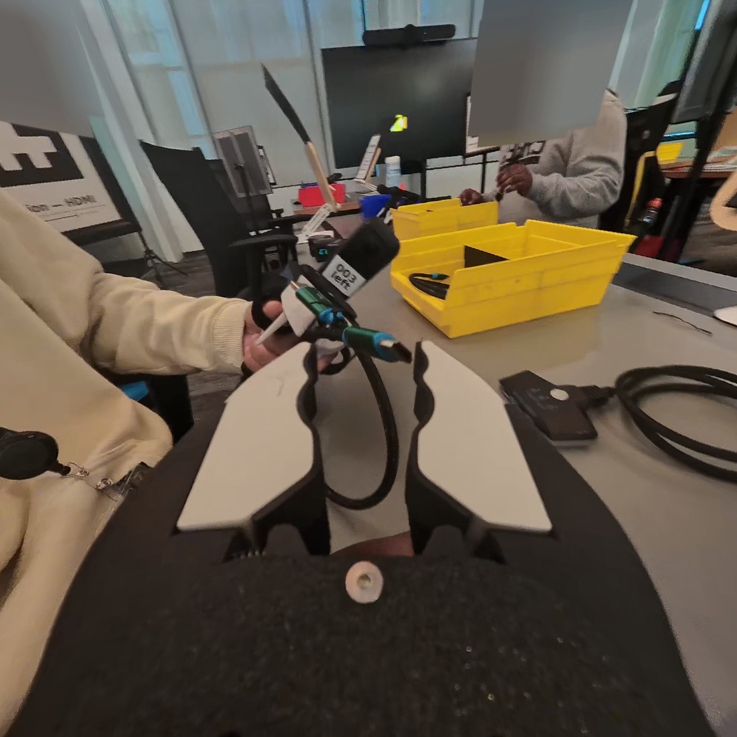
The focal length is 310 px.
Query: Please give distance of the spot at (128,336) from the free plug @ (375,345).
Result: Straight line: 393 mm.
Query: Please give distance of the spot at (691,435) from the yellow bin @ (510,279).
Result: Straight line: 247 mm.
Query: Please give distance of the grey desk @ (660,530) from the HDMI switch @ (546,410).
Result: Straight line: 108 mm.
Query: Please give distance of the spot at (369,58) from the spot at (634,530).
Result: Straight line: 4176 mm.
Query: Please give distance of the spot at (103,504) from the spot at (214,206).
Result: Straight line: 1359 mm.
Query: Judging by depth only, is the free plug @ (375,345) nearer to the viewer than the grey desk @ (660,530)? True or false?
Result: true
